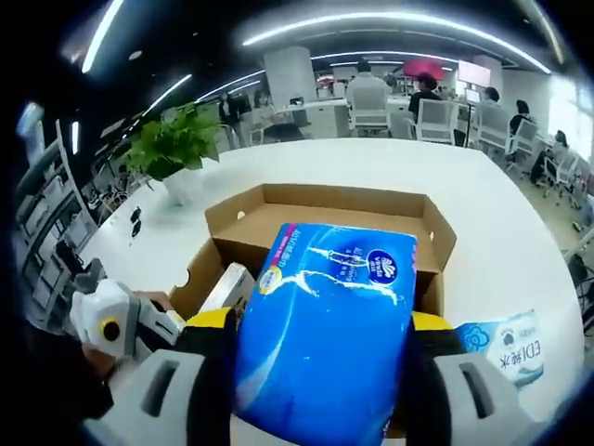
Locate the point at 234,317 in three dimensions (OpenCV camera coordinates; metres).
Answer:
(-0.044, 0.052, 0.097)

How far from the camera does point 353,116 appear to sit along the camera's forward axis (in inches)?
21.74

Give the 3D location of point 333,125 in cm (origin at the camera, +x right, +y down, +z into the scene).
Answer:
(6.3, -28.6, 49.9)

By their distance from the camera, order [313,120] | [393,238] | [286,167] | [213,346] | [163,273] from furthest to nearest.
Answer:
[313,120] > [286,167] > [163,273] > [393,238] > [213,346]

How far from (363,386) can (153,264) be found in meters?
0.335

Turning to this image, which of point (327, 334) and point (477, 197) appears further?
point (477, 197)

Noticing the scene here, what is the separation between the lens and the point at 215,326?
0.257 feet

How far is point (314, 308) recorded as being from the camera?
0.295 feet

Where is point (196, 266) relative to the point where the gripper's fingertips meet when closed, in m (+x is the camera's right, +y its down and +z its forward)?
(-0.118, -0.019, 0.029)

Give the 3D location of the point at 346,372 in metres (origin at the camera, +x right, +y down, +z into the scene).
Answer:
(0.016, 0.065, 0.069)

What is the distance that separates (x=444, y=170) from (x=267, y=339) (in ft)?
1.272

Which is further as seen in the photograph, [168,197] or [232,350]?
[168,197]

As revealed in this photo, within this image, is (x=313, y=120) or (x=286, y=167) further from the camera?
(x=313, y=120)

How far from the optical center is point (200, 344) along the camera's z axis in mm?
61

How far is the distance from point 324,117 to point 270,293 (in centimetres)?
61.2

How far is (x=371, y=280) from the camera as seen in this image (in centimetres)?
9.5

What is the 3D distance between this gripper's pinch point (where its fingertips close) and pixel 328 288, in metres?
0.040

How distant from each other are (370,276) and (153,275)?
0.311 m

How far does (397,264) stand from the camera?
0.099 meters

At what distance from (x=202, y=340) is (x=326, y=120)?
0.620m

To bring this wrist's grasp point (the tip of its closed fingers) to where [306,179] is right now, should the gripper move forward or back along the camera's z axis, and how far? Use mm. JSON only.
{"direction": "forward", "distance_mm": 195}

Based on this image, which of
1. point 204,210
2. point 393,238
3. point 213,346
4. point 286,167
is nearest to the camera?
point 213,346

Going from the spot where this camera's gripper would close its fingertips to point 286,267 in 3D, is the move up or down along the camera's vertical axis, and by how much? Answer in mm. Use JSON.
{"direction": "up", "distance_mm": 33}

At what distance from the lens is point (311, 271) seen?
0.102 meters

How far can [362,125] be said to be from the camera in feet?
1.582

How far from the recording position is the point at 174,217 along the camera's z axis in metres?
0.314

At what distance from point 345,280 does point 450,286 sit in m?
0.152
